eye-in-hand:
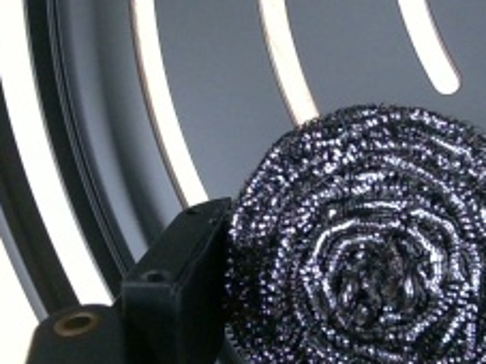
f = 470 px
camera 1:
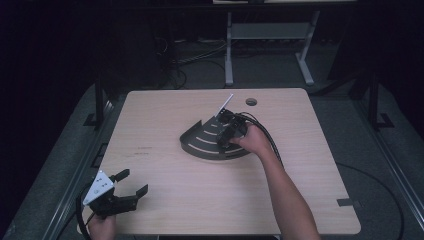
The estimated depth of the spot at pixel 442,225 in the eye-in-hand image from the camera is 6.3 centimeters.
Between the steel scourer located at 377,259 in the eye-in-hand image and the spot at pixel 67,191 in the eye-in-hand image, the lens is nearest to the steel scourer located at 377,259 in the eye-in-hand image.
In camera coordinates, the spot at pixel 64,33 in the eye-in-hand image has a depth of 15.6 centimeters.
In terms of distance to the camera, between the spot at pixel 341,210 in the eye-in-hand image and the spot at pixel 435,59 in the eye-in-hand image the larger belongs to the spot at pixel 435,59 in the eye-in-hand image.
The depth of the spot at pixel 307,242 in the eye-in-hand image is 6.9 centimeters.
